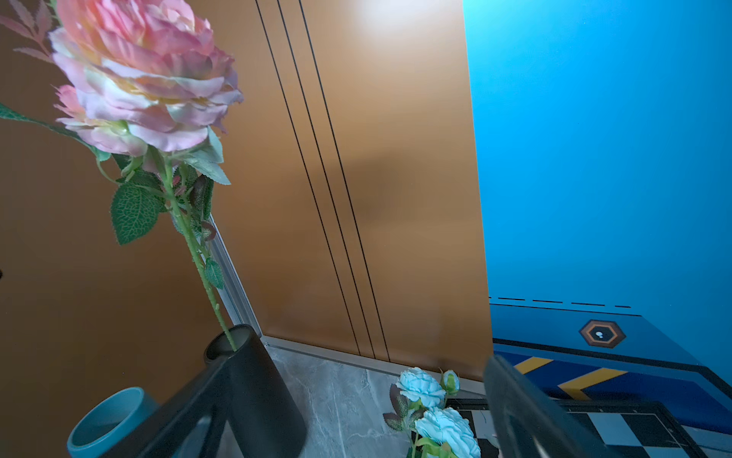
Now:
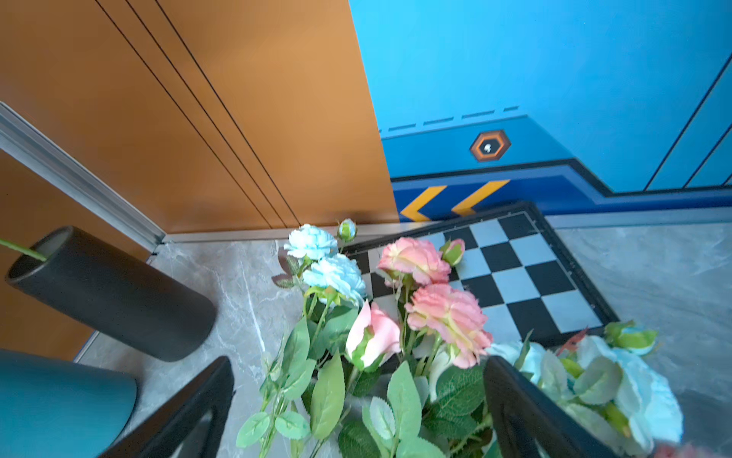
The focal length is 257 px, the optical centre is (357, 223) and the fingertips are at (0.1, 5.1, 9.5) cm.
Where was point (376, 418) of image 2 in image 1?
out of view
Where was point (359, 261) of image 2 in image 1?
[469, 421]
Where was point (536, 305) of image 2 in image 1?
out of view
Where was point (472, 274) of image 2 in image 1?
out of view
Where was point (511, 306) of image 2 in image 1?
out of view
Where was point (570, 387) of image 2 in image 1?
out of view
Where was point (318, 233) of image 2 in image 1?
[430, 380]
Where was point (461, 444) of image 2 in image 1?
out of view
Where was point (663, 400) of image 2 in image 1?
out of view
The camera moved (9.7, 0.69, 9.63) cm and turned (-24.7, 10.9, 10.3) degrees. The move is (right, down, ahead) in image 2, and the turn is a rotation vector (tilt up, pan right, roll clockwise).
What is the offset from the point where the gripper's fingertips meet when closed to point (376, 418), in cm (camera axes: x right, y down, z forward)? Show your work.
Match in image 1: out of view, so can't triangulate
Depth ≈ 21.6 cm
Right of the camera ≈ 1.6 cm
Down from the camera ≈ 15.3 cm
From the fingertips = (right, down, depth) − fingertips = (1.6, 15.3, 21.6) − (0.1, 5.1, 9.5) = (1.5, 10.2, 12.1) cm
Between the fingers? no
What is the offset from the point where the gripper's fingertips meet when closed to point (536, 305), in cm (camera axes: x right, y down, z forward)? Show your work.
Match in image 1: out of view, so can't triangulate
Depth ≈ 26.6 cm
Right of the camera ≈ 18.6 cm
Down from the camera ≈ 8.0 cm
From the fingertips = (right, down, depth) − fingertips = (18.6, 8.0, 26.6) − (0.1, 5.1, 9.5) = (18.5, 2.9, 17.1) cm
Between the fingers? no
